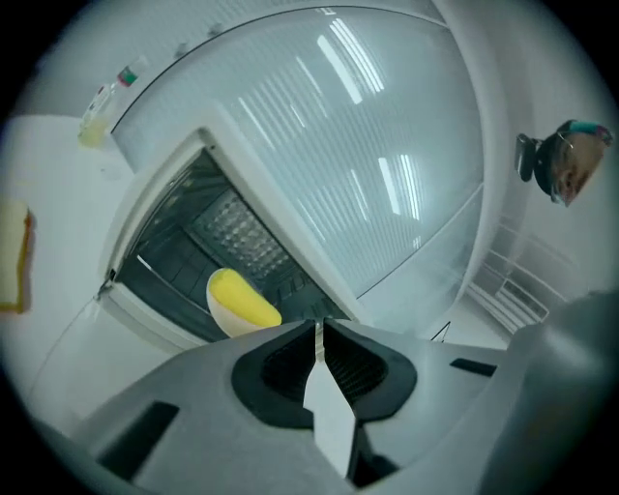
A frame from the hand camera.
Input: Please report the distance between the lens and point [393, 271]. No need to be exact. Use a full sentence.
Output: In camera coordinates, point [393, 271] has a depth of 68 centimetres.
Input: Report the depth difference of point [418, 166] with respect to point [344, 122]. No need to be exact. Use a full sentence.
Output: The difference in camera distance, point [418, 166] minus point [344, 122], is 13 centimetres.
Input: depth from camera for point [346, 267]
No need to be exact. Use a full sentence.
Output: The distance between the lens and point [346, 267] is 57 centimetres.
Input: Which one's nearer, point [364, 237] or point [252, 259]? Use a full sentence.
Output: For point [364, 237] versus point [252, 259], closer to the camera is point [252, 259].
